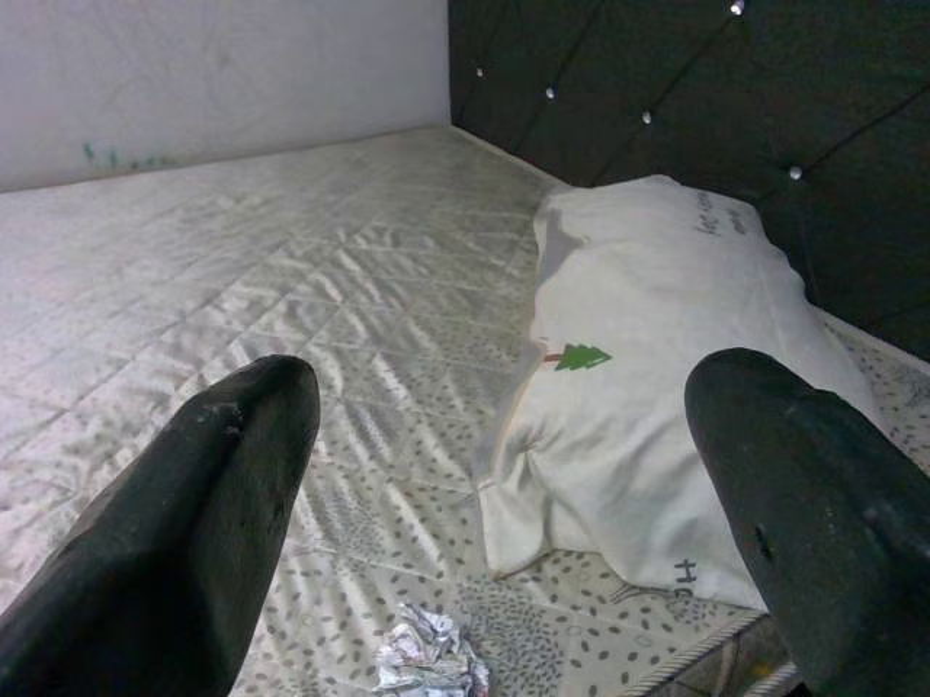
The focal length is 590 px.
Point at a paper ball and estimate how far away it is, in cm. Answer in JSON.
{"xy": [430, 655], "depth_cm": 44.4}
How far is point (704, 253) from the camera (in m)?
0.626
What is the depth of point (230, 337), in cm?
78.7
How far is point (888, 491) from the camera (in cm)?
6.0
